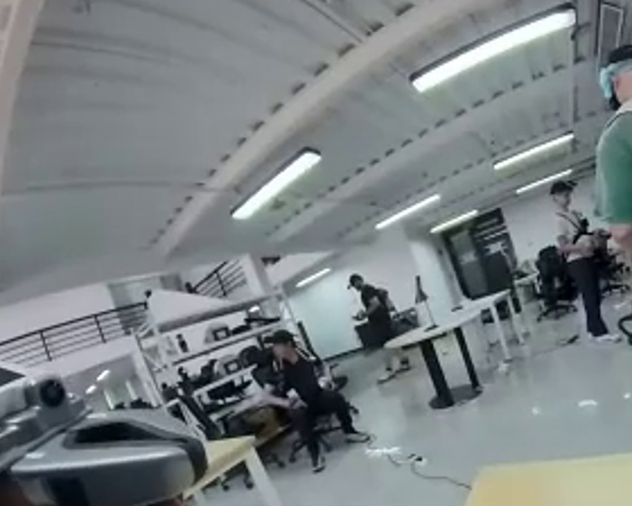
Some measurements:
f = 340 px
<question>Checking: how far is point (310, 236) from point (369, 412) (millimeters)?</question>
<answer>2764 millimeters.</answer>
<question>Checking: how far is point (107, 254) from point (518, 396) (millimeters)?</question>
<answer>4481 millimeters.</answer>
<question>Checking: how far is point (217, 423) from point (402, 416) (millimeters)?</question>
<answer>1889 millimeters.</answer>
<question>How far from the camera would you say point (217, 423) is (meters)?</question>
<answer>3.167 meters.</answer>
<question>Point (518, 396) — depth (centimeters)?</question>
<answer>231.4 centimeters.</answer>
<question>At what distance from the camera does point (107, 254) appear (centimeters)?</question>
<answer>385.3 centimeters.</answer>
